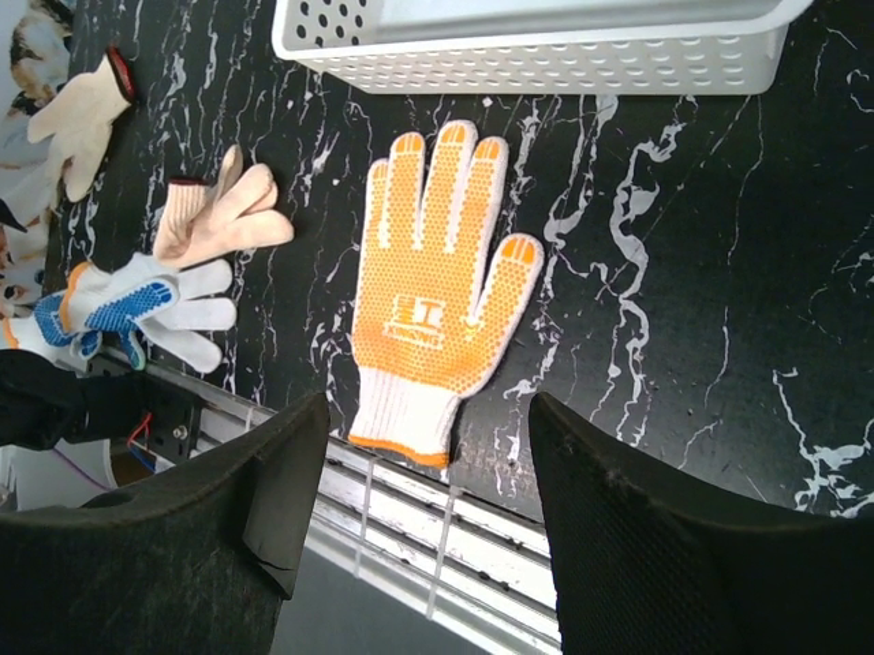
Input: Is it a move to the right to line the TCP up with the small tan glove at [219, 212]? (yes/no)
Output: no
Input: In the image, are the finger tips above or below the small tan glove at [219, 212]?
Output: below
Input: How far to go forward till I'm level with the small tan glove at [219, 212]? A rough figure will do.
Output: 30 centimeters
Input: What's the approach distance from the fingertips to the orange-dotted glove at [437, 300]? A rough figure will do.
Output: 17 centimeters
